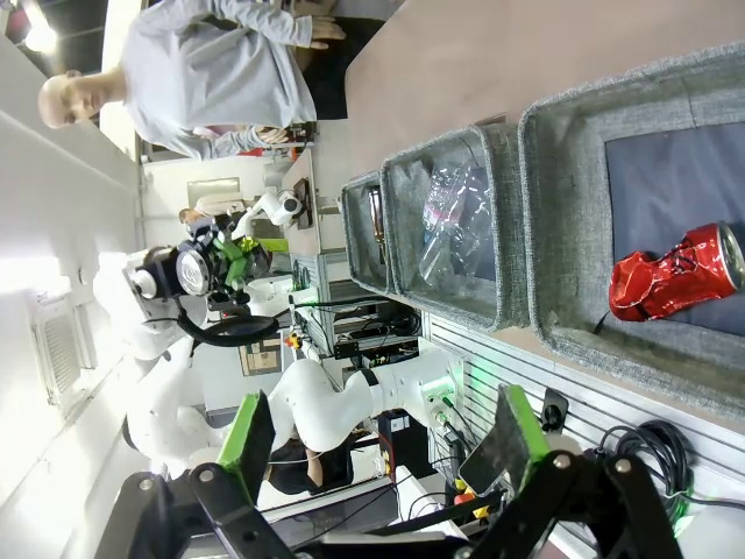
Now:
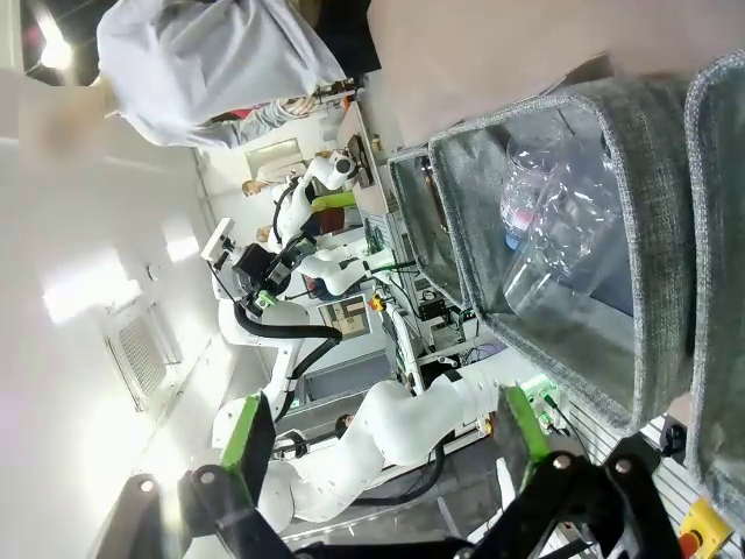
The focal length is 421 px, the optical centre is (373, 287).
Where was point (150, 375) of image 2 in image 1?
[66, 373]
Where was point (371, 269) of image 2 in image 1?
[295, 304]
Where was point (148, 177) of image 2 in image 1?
[96, 183]
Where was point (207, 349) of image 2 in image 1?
[119, 365]
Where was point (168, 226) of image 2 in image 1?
[101, 237]
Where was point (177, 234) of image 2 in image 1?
[109, 246]
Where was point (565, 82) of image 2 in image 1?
[474, 127]
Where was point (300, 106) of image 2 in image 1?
[272, 136]
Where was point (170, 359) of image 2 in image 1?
[85, 363]
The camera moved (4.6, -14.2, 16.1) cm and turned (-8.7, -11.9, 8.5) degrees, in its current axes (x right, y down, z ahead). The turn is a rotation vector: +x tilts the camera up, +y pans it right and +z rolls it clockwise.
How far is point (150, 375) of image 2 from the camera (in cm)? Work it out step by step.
Same point in image 1: (66, 373)
Lens distortion: too large to triangulate
Depth by eye ≈ 258.0 cm
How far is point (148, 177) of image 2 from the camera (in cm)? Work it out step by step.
Same point in image 1: (96, 183)
Lens distortion: too large to triangulate
Depth by eye ≈ 348.4 cm
